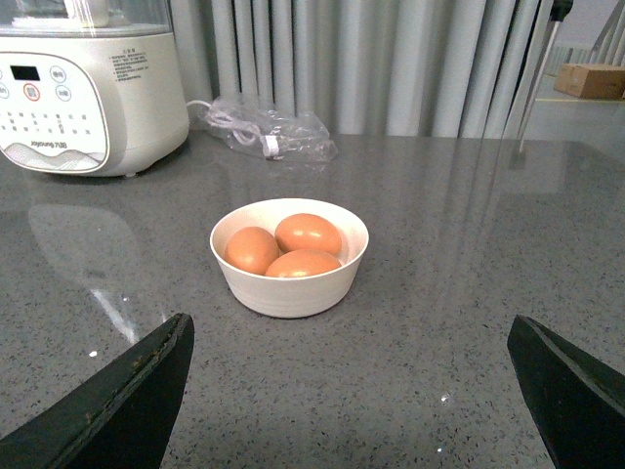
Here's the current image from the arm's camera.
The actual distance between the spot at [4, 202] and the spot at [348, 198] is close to 395 millimeters.
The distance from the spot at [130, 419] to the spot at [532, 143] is 746 millimeters.
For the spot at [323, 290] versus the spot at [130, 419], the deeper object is the spot at [323, 290].
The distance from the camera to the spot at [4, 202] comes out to 440 millimeters.
